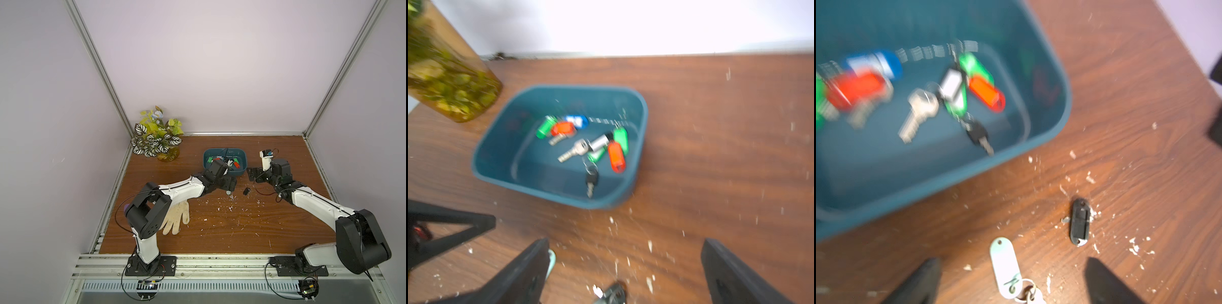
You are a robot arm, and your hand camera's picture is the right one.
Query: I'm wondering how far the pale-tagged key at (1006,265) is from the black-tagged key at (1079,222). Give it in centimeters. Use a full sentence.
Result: The direct distance between the black-tagged key at (1079,222) and the pale-tagged key at (1006,265) works out to 9.3 cm.
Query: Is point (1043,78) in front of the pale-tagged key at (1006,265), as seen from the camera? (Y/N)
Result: N
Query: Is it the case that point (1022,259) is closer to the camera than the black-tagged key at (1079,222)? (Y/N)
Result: Y
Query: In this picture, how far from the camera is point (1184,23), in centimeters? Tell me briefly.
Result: Point (1184,23) has a depth from the camera of 42.9 cm.
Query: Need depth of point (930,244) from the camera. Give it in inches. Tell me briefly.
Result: The camera sees point (930,244) at a depth of 5.5 in.
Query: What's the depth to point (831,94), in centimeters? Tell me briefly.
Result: Looking through the camera, point (831,94) is about 14.7 cm away.
